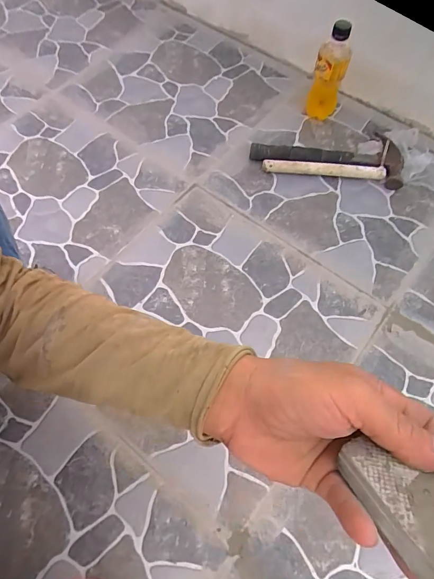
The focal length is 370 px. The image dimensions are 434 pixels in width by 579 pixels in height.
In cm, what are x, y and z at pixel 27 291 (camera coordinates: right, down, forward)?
(-14.9, 0.1, 28.8)

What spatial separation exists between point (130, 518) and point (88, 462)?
0.289 ft

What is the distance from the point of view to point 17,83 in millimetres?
789

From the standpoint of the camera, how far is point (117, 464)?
1.559 ft

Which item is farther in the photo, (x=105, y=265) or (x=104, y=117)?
(x=104, y=117)

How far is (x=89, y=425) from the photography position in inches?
19.40

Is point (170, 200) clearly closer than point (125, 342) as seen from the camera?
No

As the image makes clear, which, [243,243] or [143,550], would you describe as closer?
[143,550]

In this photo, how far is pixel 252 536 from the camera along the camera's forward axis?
1.450 ft

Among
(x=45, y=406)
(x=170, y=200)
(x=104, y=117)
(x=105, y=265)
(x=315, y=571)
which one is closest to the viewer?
(x=315, y=571)

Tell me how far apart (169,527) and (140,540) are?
1.45 inches

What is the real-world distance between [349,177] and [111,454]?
2.045 feet

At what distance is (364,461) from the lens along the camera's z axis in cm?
19.8

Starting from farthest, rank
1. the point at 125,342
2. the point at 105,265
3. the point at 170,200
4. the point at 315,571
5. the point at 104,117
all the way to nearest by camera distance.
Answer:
the point at 104,117 > the point at 170,200 > the point at 105,265 > the point at 315,571 > the point at 125,342

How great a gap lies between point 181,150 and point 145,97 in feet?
0.550

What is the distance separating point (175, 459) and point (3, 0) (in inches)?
44.21

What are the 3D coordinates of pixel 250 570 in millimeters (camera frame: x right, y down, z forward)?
(39, 329, 427)

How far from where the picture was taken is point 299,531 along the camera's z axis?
1.466ft

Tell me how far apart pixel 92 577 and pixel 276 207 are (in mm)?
597

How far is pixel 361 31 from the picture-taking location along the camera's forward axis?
0.643 m

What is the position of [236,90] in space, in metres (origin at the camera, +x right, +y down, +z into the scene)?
(0.044, -0.446, 0.817)

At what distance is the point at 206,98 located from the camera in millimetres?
780

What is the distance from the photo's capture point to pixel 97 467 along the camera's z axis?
1.552 feet
